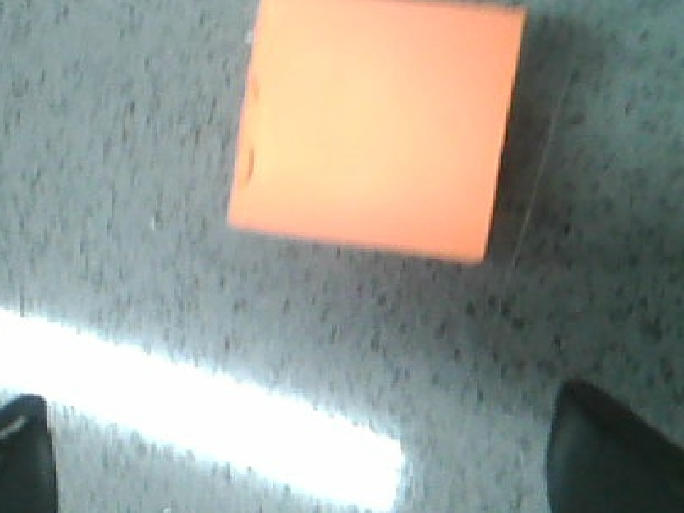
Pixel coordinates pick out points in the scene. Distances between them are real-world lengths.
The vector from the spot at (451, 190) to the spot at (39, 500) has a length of 115 mm.
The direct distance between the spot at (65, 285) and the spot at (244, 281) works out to 58 mm.
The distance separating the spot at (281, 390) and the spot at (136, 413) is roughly 46 mm.
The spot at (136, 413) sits 259 mm from the camera.
